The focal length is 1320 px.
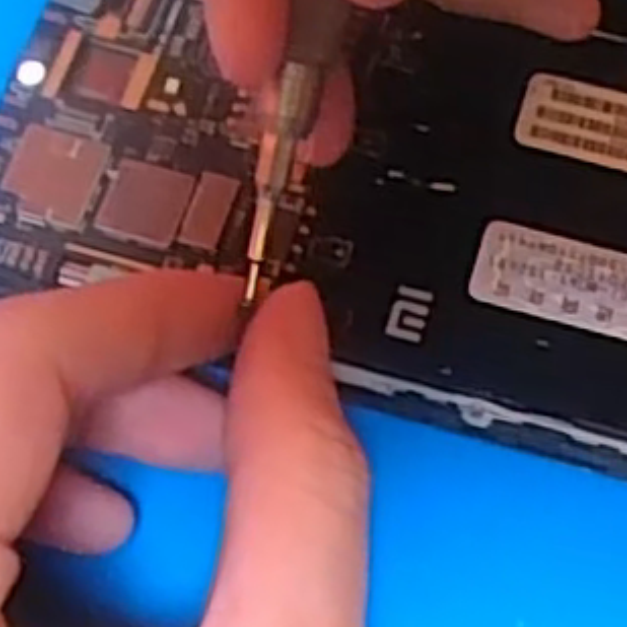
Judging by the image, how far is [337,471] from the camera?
0.504 ft

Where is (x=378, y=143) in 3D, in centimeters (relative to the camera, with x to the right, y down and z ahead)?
(1.0, -2.5, 19.4)

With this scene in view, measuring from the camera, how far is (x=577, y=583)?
0.174m

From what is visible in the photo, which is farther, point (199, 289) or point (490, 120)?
point (490, 120)

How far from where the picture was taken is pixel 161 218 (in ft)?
0.617

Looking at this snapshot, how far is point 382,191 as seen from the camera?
0.191m

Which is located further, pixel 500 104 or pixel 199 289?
pixel 500 104

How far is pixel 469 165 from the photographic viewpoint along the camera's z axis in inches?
7.53

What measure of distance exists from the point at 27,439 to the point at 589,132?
0.315 feet

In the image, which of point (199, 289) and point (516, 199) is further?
point (516, 199)

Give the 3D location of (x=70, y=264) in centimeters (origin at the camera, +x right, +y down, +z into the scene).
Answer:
(-3.4, -0.7, 18.9)

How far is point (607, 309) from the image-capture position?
7.15 inches

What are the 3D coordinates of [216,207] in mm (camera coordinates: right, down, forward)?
(-14, -15, 187)

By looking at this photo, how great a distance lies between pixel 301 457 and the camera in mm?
153

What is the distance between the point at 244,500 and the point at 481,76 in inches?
3.13

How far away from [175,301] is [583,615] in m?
0.067

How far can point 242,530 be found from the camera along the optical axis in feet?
0.487

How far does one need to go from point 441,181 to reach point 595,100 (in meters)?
0.027

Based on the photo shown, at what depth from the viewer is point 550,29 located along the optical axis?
0.607ft

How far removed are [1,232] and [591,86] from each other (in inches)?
3.46

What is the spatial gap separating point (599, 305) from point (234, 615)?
7.0 cm
